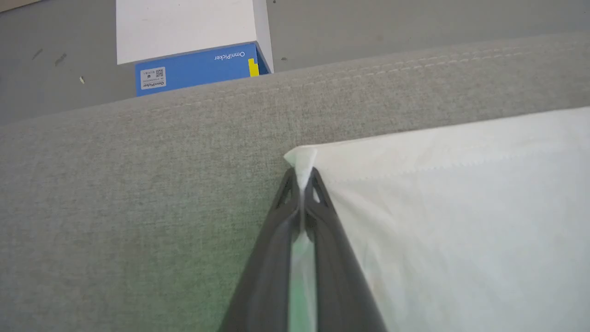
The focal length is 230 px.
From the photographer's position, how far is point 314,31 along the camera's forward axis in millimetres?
488

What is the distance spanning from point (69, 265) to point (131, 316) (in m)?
0.041

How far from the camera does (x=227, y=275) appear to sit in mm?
94

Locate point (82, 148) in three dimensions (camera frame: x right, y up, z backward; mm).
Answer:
(-113, 5, -118)

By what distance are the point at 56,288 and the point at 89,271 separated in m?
0.023

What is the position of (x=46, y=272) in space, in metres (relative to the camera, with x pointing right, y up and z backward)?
(-0.124, -0.058, -0.107)

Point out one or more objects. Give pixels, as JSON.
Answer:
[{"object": "blue OmniPicker box", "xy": [197, 69]}]

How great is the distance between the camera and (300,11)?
0.489m

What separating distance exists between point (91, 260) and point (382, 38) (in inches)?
21.82

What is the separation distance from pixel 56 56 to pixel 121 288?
0.731 m

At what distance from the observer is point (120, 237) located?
10.5cm

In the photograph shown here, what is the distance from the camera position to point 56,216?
110mm

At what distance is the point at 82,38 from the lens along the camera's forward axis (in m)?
0.520

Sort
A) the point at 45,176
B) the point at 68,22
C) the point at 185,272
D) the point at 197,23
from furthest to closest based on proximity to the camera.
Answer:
the point at 68,22 > the point at 197,23 > the point at 45,176 > the point at 185,272

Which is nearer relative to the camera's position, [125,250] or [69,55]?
[125,250]

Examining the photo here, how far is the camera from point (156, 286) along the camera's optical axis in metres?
0.099

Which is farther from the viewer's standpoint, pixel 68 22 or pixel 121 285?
pixel 68 22

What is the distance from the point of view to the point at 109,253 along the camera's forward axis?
4.11 inches
